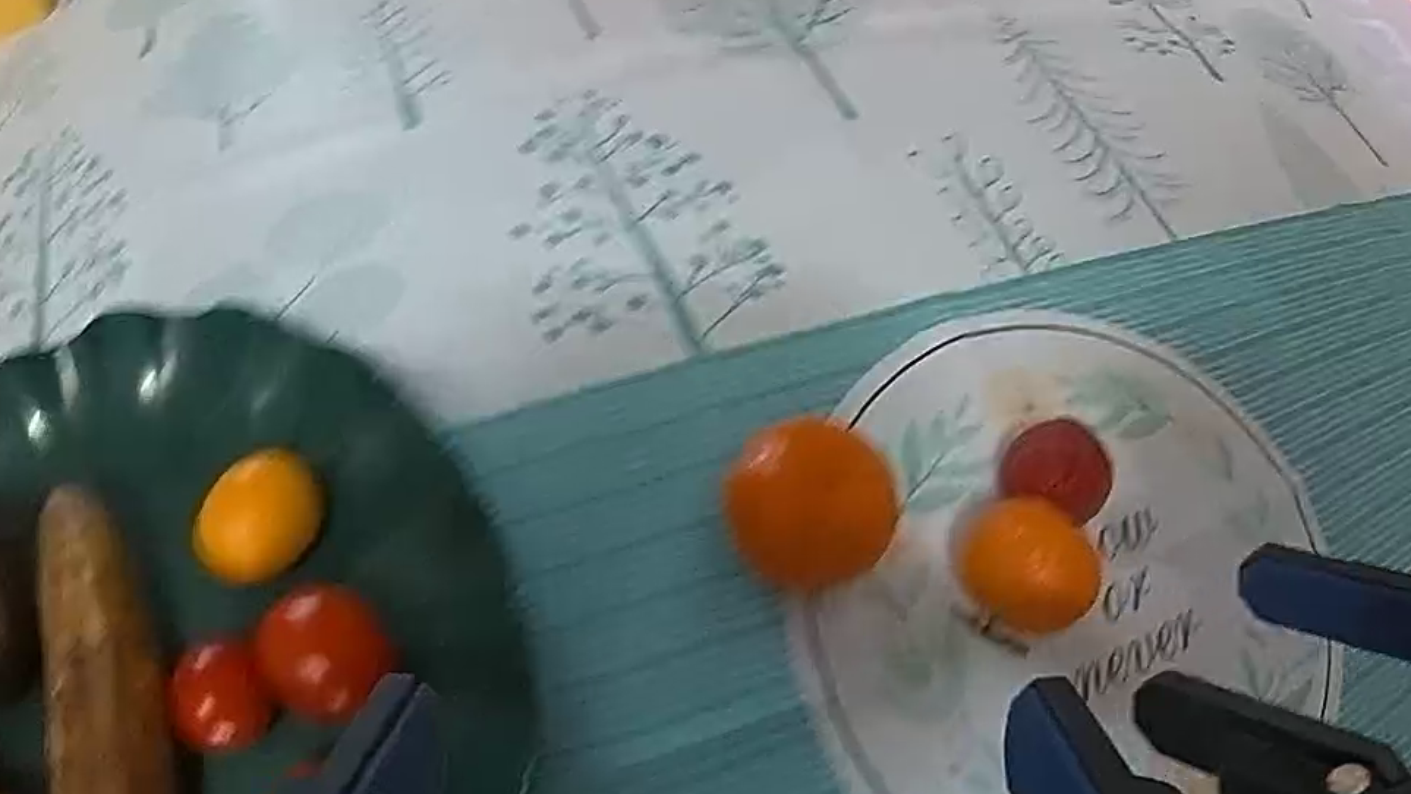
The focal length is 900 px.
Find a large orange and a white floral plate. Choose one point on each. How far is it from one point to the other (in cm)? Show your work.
Large orange: pixel (812, 498), depth ≈ 22.6 cm
White floral plate: pixel (903, 683), depth ≈ 24.3 cm
Gap in the image plane ≈ 6.0 cm
Depth gap = 24.3 - 22.6 = 1.7 cm
Total distance = sqrt(gap in the image plane^2 + depth gap^2) = sqrt(6.0^2 + 1.7^2) = 6.2 cm
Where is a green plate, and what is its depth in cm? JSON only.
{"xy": [136, 412], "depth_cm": 24.0}
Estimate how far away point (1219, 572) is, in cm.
26.8
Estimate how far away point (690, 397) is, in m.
0.28
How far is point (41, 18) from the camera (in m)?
0.34
